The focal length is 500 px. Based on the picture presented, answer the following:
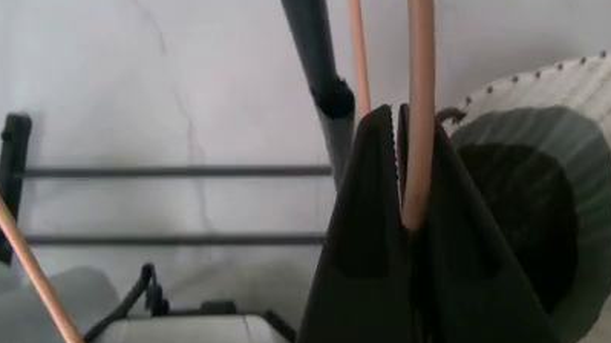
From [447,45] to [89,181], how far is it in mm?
838

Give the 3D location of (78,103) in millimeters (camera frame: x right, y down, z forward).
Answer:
(-503, -155, 1144)

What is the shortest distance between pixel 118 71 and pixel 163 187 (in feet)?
0.955

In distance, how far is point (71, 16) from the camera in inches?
46.19

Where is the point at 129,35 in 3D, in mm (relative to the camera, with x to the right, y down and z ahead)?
(-401, -312, 1152)

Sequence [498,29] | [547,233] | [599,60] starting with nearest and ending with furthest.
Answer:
1. [599,60]
2. [547,233]
3. [498,29]

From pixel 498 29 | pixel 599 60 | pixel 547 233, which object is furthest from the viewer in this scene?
pixel 498 29

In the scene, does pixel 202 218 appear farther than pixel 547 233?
Yes

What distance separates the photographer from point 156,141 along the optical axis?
1.113 meters

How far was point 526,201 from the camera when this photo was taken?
0.946 meters

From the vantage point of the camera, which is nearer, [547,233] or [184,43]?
[547,233]

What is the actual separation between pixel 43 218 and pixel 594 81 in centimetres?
108.3

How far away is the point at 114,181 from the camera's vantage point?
110.3 centimetres

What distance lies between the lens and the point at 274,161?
1076 mm

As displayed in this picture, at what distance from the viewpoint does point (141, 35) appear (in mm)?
1149

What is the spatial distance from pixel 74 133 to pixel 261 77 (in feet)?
1.406

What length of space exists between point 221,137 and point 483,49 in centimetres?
61.5

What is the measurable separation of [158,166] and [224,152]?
0.472 ft

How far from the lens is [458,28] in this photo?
1.080 metres

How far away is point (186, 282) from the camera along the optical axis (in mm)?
1058

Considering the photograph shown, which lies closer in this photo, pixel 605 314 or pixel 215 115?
pixel 605 314

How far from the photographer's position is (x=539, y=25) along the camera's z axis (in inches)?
41.84

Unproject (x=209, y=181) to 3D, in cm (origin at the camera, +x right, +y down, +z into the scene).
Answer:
(-20.3, 1.9, 108.2)
